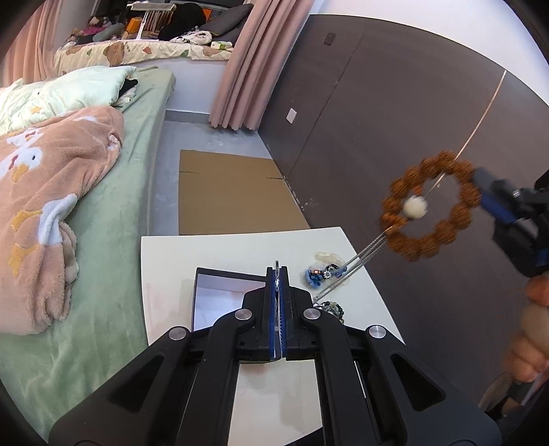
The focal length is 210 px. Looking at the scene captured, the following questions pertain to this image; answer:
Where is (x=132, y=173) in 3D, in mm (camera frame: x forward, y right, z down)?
(393, -323, -106)

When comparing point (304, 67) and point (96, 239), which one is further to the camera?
point (304, 67)

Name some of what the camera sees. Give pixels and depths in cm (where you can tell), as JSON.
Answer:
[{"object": "blue flower ornament", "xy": [317, 274], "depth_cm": 35.3}, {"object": "dark bead bracelet", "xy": [334, 309]}, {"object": "thin silver chain", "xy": [360, 262]}, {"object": "white table", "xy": [206, 250], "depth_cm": 33.7}, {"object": "open white box", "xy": [223, 298], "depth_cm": 29.2}, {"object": "dark wall panel", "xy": [377, 120], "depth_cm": 76.3}]

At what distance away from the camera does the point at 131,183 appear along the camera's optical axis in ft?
1.227

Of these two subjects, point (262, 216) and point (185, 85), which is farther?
point (185, 85)

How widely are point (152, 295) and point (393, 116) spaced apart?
0.958 metres

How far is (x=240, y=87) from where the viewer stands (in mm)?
1315

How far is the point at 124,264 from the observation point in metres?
0.260

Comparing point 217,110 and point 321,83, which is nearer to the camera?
point 321,83

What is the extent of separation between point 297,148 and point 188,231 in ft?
2.733

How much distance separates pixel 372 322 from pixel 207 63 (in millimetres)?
1751

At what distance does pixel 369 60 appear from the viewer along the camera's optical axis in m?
0.733

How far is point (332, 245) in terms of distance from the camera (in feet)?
1.514

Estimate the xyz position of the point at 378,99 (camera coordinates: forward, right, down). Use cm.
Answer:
(74.1, 45.7, -53.5)

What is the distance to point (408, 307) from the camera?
25.14 inches

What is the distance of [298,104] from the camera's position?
1.249 meters

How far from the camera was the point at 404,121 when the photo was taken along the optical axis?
649 millimetres

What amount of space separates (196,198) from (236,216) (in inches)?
8.83
